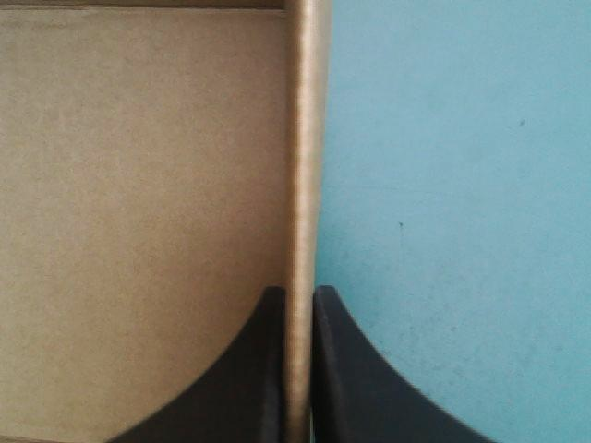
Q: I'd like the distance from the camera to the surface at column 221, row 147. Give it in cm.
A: 15.5 cm
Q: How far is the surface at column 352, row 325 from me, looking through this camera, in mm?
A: 98 mm
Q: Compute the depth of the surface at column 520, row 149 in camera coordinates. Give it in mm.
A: 255 mm
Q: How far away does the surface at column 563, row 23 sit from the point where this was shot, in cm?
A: 25.9 cm
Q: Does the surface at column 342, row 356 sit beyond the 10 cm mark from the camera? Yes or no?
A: No
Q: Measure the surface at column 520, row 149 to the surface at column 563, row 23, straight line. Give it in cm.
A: 7.6 cm
